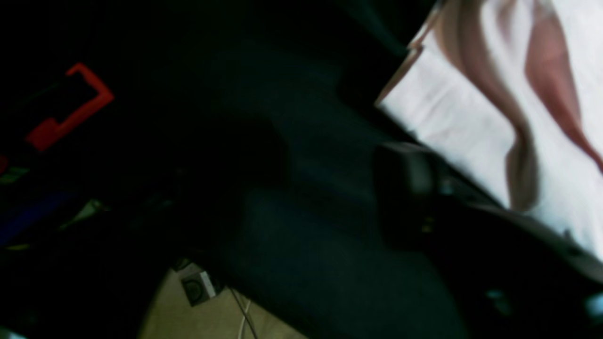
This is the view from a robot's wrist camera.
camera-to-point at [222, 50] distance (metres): 0.177
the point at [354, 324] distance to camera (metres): 0.155
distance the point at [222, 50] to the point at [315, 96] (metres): 0.072
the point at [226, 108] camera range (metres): 0.173
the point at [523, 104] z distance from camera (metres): 0.165
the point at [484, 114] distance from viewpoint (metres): 0.162
